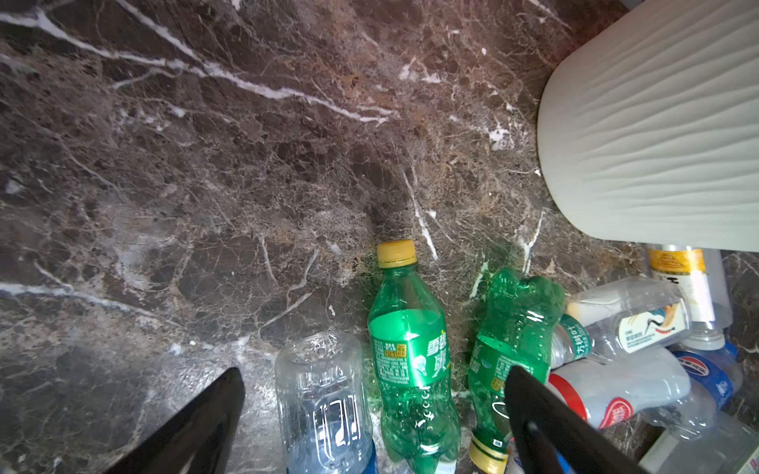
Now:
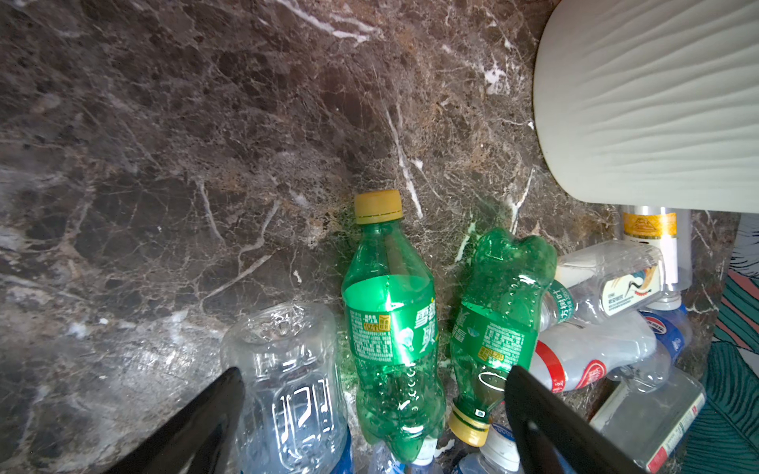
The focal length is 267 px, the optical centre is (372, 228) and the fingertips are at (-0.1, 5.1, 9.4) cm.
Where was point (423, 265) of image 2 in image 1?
[437, 301]
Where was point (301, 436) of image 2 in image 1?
[335, 441]
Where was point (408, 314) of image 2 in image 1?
[422, 343]
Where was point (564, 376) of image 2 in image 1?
[586, 413]
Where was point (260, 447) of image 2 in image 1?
[303, 449]
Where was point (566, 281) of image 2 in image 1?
[584, 317]
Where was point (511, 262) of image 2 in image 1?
[519, 299]
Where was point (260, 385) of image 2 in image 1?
[304, 396]
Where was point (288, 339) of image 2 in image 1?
[325, 361]
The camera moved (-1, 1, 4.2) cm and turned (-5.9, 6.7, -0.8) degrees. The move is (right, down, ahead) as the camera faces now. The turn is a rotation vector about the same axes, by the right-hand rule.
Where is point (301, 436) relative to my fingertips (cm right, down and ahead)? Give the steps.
Match in image 1: (335, 441)
Lens distortion: small
Without the rotation = (335, 441) rotated by (5.9, -6.7, 0.8) degrees = (304, 403)
Disparity in y = 403 - 436 = -33 px
Pixels from centre = 403 - 228 = 175 px
Depth = (focal length × move down - pixels from centre × move ahead) / disparity = (267 × 1 - 175 × 4.2) / (-33) = (267 - 735) / (-33) = -468 / (-33) = 14.2 cm
Right of the camera ≈ -3.7 cm
Down from the camera ≈ 10.4 cm
From the fingertips = (right, down, depth) - fingertips = (-3.7, 10.4, 14.2) - (-0.1, 5.1, 9.4) = (-3.6, 5.3, 4.8) cm
Between the fingers? no
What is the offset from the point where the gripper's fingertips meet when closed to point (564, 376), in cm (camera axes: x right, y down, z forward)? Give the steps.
Match in image 1: (586, 413)
Lens distortion: small
Without the rotation = (586, 413) rotated by (5.9, -6.7, 0.8) degrees = (526, 365)
Disparity in x = 526 - 564 = -38 px
Pixels from centre = 526 - 372 = 154 px
Depth = (focal length × move right - pixels from centre × move ahead) / disparity = (267 × (-1) - 154 × 4.2) / (-38) = (-267 - 646.8) / (-38) = -913.8 / (-38) = 24.0 cm
Right of the camera ≈ 17.3 cm
Down from the camera ≈ 12.4 cm
From the fingertips = (right, down, depth) - fingertips = (17.3, 12.4, 24.0) - (-0.1, 5.1, 9.4) = (17.4, 7.3, 14.6) cm
Between the fingers? no
